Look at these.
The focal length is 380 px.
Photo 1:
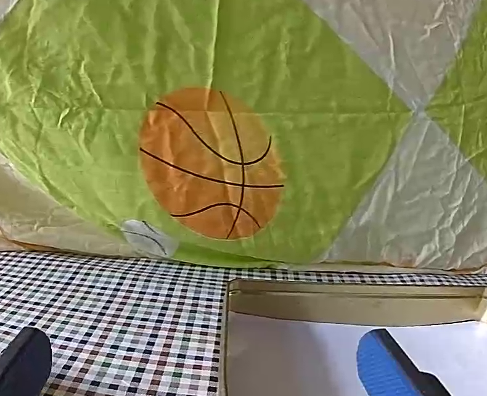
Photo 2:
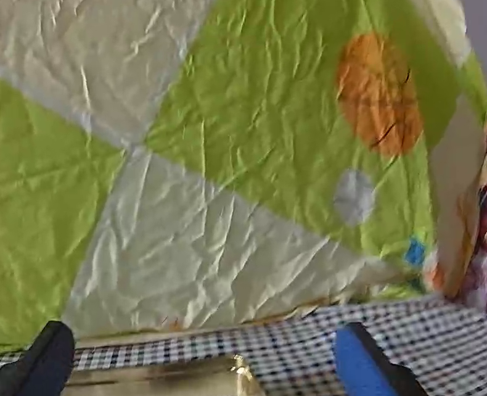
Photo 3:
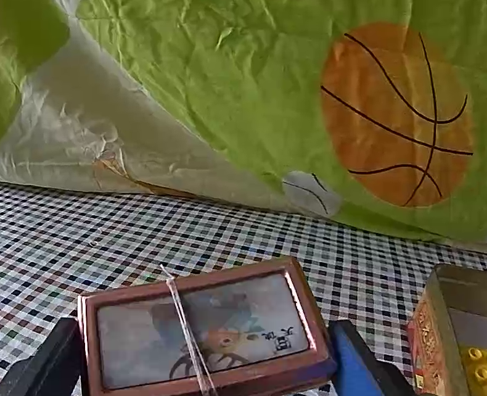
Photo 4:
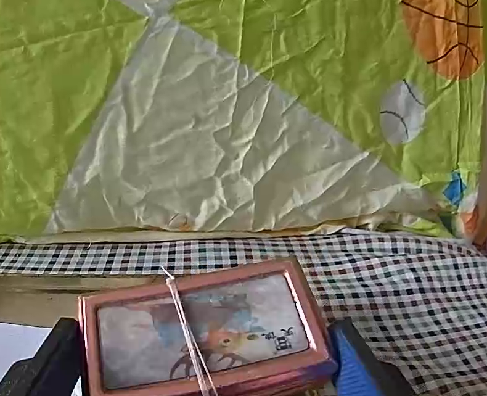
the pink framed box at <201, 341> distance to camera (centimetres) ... 10.1
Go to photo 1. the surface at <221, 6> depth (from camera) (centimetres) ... 35.9
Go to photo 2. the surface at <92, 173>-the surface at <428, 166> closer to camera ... surface at <92, 173>
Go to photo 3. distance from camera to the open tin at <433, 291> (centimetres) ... 21.9
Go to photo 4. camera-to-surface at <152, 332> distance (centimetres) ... 10.1
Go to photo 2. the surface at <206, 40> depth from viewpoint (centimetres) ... 37.5
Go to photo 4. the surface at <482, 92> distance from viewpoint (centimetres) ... 37.1
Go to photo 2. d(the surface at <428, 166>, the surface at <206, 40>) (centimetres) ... 32.0
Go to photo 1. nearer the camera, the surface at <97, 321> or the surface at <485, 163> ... surface at <97, 321>
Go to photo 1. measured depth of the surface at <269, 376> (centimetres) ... 25.5
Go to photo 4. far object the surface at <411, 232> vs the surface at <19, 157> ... surface at <411, 232>
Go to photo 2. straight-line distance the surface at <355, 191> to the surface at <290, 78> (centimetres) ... 15.1
